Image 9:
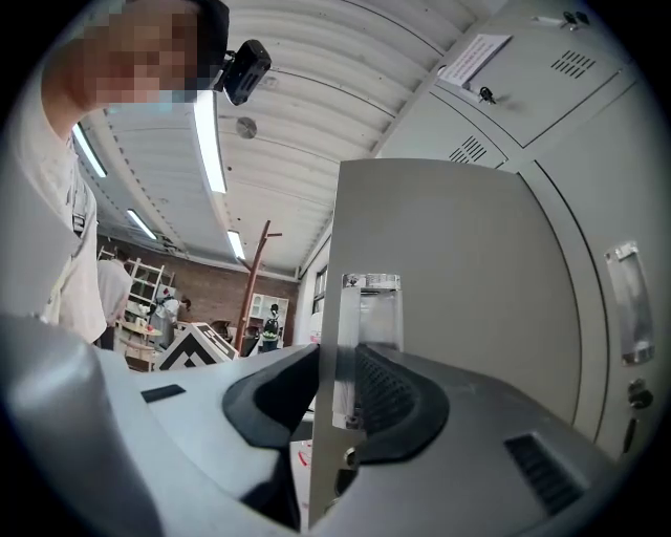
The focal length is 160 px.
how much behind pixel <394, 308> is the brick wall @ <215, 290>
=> 12.7 ft
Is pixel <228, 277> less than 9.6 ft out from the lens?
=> no
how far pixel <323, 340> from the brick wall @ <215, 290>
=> 17.3 ft
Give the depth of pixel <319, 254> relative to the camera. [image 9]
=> 10.9 ft
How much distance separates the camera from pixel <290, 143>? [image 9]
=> 4.6 ft
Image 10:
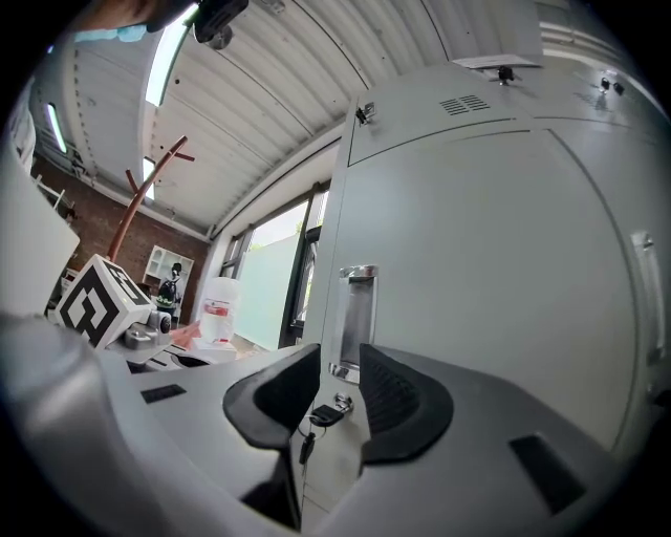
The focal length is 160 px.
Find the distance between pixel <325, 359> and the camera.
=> 0.5 ft
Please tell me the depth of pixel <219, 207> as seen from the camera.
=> 8.8 ft
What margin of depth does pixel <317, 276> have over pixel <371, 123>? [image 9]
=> 9.7 ft
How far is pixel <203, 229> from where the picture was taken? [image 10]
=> 11.1 ft
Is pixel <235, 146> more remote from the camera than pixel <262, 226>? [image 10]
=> no
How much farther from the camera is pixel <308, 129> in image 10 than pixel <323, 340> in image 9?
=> 4.1 ft
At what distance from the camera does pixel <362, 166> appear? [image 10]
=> 0.7 ft
